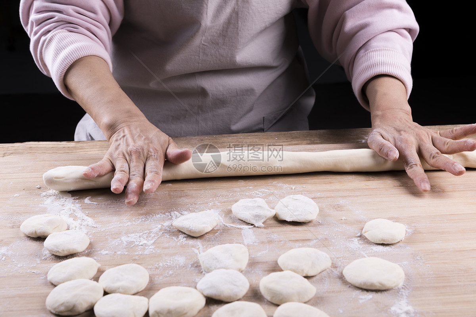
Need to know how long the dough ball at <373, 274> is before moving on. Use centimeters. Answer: About 7.3cm.
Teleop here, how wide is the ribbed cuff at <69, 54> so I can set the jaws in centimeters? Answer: About 8.9cm.
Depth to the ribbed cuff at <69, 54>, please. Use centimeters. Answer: About 79.6cm.
